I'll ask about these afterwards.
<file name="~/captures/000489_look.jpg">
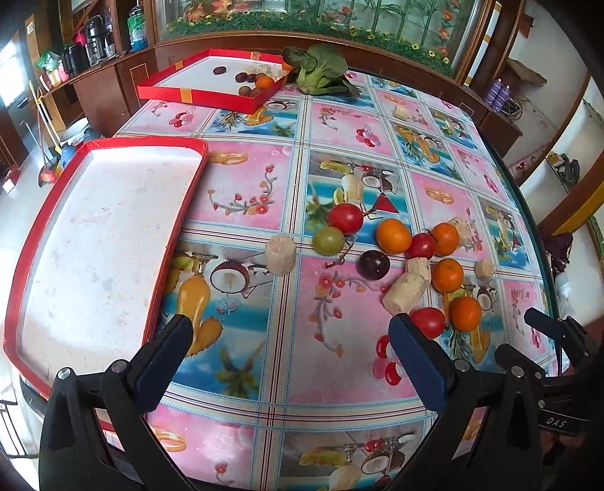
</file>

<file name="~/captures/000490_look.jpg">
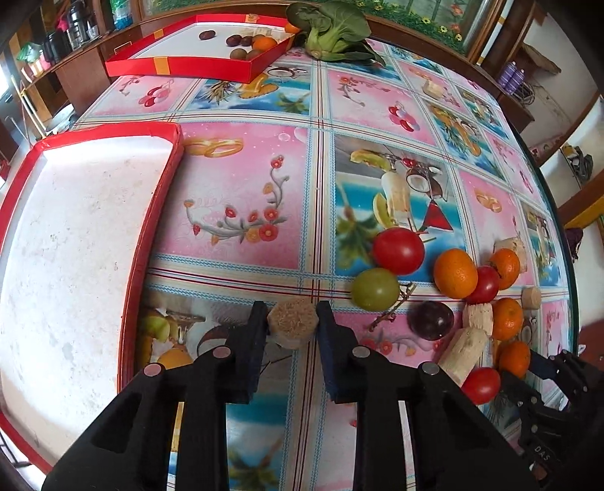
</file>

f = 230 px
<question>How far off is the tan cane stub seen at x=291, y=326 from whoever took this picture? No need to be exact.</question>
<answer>101 mm</answer>
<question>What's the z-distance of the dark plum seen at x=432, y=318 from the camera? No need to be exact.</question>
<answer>112 mm</answer>
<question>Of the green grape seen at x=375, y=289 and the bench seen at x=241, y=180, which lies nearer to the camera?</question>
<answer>The green grape</answer>
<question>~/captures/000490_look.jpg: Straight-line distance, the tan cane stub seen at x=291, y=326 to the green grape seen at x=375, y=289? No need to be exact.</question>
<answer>49 mm</answer>
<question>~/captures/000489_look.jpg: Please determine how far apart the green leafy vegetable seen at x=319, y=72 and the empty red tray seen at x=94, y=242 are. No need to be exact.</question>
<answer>421 mm</answer>
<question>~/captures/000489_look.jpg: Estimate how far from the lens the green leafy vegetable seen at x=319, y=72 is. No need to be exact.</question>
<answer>323 mm</answer>
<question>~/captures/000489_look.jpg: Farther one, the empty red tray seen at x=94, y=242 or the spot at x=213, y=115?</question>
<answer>The spot at x=213, y=115</answer>
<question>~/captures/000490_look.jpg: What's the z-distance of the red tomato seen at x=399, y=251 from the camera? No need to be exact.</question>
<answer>121 mm</answer>
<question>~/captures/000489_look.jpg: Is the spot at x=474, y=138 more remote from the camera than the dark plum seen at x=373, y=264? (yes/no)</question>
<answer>Yes</answer>
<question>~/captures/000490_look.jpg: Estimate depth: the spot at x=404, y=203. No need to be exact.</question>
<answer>166 mm</answer>
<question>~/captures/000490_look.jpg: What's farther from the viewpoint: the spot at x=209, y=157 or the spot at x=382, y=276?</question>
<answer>The spot at x=209, y=157</answer>
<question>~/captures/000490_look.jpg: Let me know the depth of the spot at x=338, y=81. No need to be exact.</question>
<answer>230 mm</answer>
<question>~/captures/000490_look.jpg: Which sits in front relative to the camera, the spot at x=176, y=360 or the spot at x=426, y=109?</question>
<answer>The spot at x=176, y=360</answer>
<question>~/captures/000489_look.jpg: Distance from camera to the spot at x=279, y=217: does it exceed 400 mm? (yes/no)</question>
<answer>No</answer>
